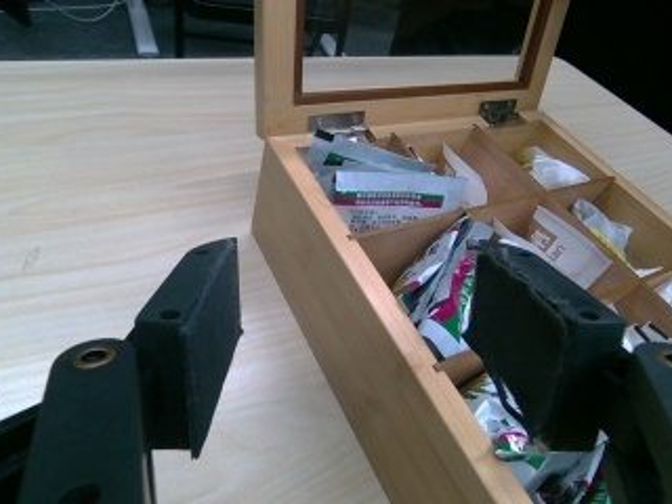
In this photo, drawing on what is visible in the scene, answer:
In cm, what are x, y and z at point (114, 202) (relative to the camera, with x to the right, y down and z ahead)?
(-14.3, -3.2, 28.7)

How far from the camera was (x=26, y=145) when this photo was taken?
30.2cm

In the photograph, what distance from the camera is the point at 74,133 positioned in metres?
0.321

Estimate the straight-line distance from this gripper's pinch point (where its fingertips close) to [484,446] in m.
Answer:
0.086

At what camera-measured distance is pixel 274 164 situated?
24.6 cm

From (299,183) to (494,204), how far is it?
11.0 cm

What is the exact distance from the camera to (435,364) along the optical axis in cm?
17.5

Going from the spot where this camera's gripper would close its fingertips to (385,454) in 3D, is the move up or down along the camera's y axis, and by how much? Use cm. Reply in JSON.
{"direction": "down", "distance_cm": 8.3}

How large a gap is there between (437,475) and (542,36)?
299mm

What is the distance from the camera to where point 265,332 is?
0.252 meters

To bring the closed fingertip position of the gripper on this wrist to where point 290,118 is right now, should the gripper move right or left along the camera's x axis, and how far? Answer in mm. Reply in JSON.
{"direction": "left", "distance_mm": 30}

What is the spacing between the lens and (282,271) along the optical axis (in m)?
0.265

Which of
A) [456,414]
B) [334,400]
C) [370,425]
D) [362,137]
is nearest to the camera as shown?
[456,414]

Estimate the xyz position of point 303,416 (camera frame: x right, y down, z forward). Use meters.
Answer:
(-0.016, 0.082, 0.226)

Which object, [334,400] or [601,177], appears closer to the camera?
[334,400]

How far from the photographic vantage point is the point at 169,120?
35.7cm

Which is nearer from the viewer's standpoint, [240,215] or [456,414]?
[456,414]

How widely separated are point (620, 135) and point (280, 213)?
47.3 centimetres

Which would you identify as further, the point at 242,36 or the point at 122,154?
the point at 242,36

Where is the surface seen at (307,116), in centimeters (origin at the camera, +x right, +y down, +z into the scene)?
(-1.6, -7.6, 25.6)

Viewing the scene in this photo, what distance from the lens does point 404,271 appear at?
23.7cm

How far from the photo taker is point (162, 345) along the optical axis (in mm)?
67

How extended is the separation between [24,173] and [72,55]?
148.6 centimetres

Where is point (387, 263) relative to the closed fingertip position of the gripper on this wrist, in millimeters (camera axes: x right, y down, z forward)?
(21, -1, 125)

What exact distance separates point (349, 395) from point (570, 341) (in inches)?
6.35

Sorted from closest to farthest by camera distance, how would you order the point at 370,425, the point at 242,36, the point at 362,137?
1. the point at 370,425
2. the point at 362,137
3. the point at 242,36

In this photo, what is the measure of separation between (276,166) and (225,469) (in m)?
0.149
